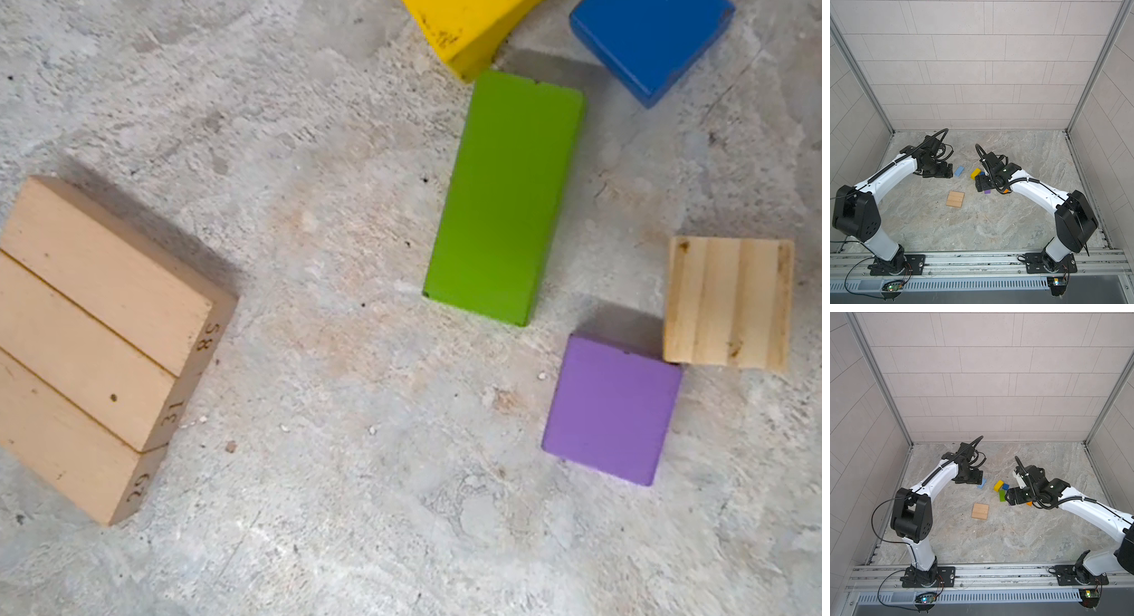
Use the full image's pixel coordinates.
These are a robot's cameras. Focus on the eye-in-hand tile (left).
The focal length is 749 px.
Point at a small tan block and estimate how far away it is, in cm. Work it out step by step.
Position in the image: (730, 301)
Endpoints: (666, 298), (789, 306)
Apparent span = √((789 − 666)² + (306 − 298)²) = 123 px
True span ≈ 2.9 cm
Depth = focal length × true span ÷ apparent span = 749 × 2.9 ÷ 123 = 17.7 cm
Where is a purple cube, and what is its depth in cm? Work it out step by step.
Position in the image: (611, 408)
Endpoints: (554, 394), (668, 428)
Apparent span = √((668 − 554)² + (428 − 394)²) = 119 px
True span ≈ 3.0 cm
Depth = focal length × true span ÷ apparent span = 749 × 3.0 ÷ 119 = 18.9 cm
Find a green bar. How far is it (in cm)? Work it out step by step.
Position in the image: (504, 197)
Endpoints: (449, 183), (559, 211)
Apparent span = √((559 − 449)² + (211 − 183)²) = 114 px
True span ≈ 3.0 cm
Depth = focal length × true span ÷ apparent span = 749 × 3.0 ÷ 114 = 19.7 cm
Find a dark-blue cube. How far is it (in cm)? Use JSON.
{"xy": [651, 14], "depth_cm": 19.0}
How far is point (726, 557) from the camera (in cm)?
20.0
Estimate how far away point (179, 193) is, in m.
0.239
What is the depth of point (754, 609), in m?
0.198
